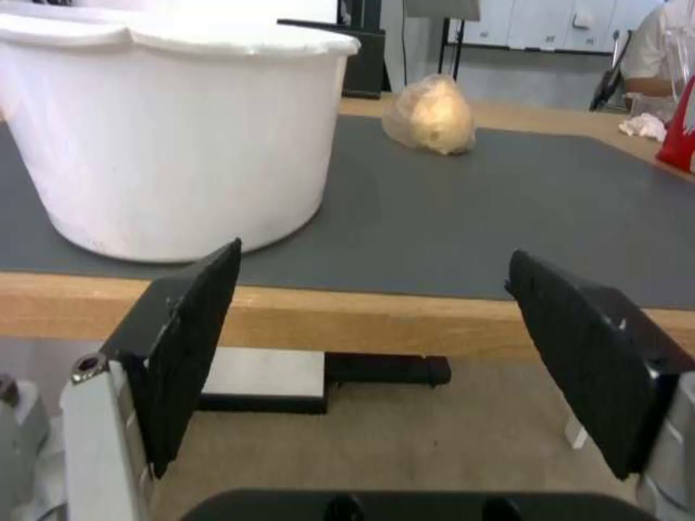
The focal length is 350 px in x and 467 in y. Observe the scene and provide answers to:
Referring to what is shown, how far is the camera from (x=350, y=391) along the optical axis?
4.012 feet

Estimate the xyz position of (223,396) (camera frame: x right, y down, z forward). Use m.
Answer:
(-0.395, 0.321, 1.114)

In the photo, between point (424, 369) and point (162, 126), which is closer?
point (162, 126)

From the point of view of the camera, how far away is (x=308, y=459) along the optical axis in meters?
1.024

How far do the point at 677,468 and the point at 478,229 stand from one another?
20.9 centimetres

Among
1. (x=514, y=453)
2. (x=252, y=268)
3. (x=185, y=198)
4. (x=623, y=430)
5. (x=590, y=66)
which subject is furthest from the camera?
(x=590, y=66)

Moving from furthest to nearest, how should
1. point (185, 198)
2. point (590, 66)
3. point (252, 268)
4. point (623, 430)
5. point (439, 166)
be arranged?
point (590, 66) → point (439, 166) → point (252, 268) → point (185, 198) → point (623, 430)

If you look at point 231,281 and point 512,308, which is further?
point 512,308

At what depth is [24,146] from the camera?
0.184 m

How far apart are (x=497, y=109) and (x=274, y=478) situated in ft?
2.949

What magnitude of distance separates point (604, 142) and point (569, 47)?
2896 mm

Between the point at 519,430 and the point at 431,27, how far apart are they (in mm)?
2408

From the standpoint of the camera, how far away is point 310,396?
3.750 feet

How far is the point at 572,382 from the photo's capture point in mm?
97

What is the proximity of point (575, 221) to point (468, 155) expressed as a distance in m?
0.147

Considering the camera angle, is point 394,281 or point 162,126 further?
point 394,281

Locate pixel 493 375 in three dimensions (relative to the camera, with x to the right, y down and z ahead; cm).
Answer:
(56.3, 33.0, 134.5)

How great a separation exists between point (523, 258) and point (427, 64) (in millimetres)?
3089

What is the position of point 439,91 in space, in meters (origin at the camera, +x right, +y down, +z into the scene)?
(0.108, -0.149, 0.407)

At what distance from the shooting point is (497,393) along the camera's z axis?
127.9cm

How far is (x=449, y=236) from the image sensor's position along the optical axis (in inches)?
10.21

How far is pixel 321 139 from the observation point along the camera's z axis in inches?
8.84

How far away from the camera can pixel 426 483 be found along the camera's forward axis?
100.4cm
